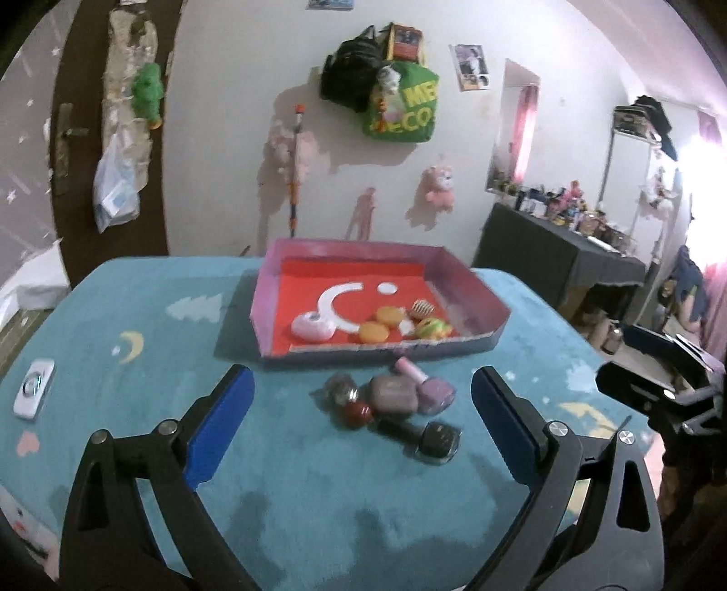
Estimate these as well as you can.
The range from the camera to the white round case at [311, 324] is 32 centimetres.
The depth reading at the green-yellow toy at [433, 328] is 33 centimetres.
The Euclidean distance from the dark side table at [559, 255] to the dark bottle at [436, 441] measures 122 centimetres.
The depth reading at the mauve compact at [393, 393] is 26 centimetres.
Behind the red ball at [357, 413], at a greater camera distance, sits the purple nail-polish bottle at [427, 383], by 4 centimetres.
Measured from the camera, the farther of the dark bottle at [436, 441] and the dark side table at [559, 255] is the dark side table.
